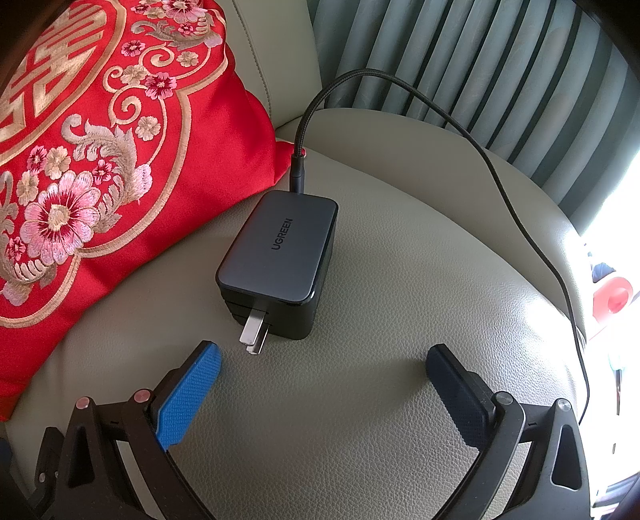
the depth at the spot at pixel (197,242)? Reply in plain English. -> Depth: 16.1 centimetres.
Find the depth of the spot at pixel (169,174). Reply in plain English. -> Close to 13.3 centimetres.
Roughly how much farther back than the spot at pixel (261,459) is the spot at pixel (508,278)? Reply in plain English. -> Roughly 7.0 centimetres.
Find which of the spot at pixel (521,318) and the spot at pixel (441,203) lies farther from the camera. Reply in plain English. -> The spot at pixel (441,203) is further.
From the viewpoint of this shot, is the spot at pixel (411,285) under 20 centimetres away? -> yep
